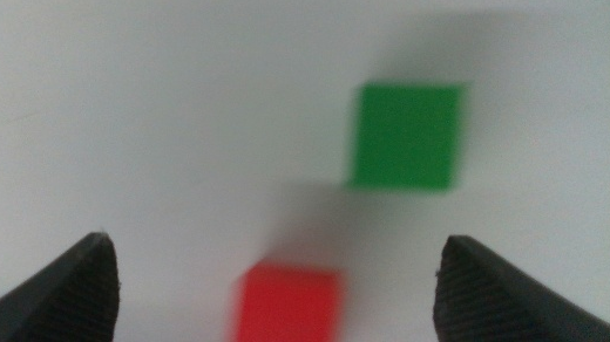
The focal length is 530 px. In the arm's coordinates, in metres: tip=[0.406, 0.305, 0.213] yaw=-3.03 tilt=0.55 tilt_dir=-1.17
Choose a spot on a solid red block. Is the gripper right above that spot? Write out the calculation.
Solid red block: at (290, 302)
Spot straight below the gripper: (316, 247)
Offset right in the image: about -0.013 m
Offset up in the image: about -0.026 m
Image right, in the arm's axes = (cos(yaw), sin(yaw)) = (cos(-3.03), sin(-3.03)) = (-0.994, -0.111)
Image up, in the arm's axes = (-sin(yaw), cos(yaw)) = (0.111, -0.994)
Move = offset right * image right + offset up * image up = -0.013 * (-0.994, -0.111) + (-0.026) * (0.111, -0.994) = (0.010, 0.027) m
New position = tip + move = (0.406, 0.305) + (0.010, 0.027) = (0.416, 0.332) m
Length of the move = sqrt(0.010^2 + 0.027^2) = 0.029 m
Lined up (within 0.02 m)? 0.029 >= 0.02, so no
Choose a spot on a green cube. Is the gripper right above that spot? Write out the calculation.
Green cube: at (407, 114)
Spot straight below the gripper: (316, 247)
Offset right in the image: about 0.050 m
Offset up in the image: about 0.069 m
Image right, in the arm's axes = (cos(yaw), sin(yaw)) = (cos(-3.03), sin(-3.03)) = (-0.994, -0.111)
Image up, in the arm's axes = (-sin(yaw), cos(yaw)) = (0.111, -0.994)
Move = offset right * image right + offset up * image up = 0.050 * (-0.994, -0.111) + 0.069 * (0.111, -0.994) = (-0.042, -0.074) m
New position = tip + move = (0.406, 0.305) + (-0.042, -0.074) = (0.364, 0.231) m
Length of the move = sqrt((-0.042)^2 + (-0.074)^2) = 0.085 m
Lined up (within 0.02 m)? 0.085 >= 0.02, so no
